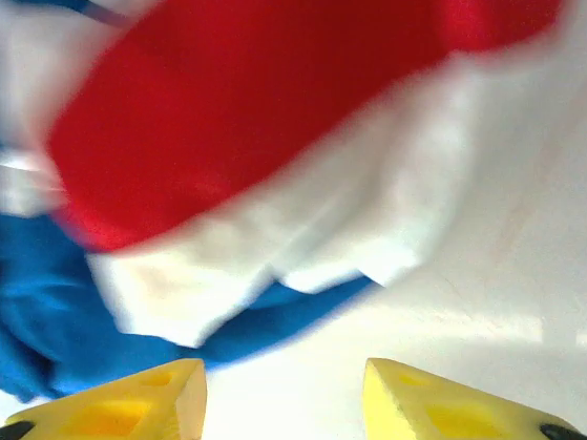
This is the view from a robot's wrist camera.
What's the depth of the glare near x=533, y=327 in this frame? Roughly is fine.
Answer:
Close to 13 centimetres.
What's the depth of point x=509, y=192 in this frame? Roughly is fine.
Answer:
Close to 13 centimetres.
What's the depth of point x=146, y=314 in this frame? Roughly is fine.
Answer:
Close to 16 centimetres.
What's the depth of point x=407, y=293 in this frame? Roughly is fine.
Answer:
Close to 15 centimetres.
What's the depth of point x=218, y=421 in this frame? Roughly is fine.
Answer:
Close to 23 centimetres.
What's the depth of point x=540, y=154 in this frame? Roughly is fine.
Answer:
Close to 12 centimetres.
